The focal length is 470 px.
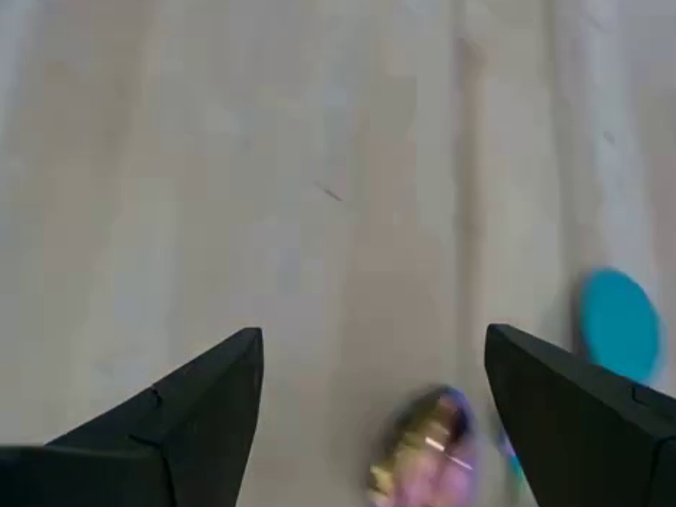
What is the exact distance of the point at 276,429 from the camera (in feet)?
0.546

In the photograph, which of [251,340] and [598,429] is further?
[251,340]

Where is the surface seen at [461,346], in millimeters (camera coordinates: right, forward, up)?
(49, 187, -37)

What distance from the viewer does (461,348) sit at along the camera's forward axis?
0.187 metres

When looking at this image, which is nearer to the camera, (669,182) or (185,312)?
(185,312)

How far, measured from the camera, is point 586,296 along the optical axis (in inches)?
7.83

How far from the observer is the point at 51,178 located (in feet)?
0.588

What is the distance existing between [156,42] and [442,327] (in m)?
0.172

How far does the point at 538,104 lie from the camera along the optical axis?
9.07 inches

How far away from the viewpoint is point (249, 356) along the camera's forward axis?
0.092 metres

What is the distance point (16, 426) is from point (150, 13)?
6.91 inches

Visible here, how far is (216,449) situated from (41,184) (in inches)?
5.95

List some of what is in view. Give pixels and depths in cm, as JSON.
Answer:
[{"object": "teal spoon", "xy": [619, 325], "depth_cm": 19.6}]

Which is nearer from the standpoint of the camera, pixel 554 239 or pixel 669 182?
pixel 554 239

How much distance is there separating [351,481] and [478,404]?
5.6 cm

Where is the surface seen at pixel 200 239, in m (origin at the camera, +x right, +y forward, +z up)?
(-0.053, 0.182, 0.005)

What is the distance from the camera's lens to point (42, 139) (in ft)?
0.601

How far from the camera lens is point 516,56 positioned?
0.237 m
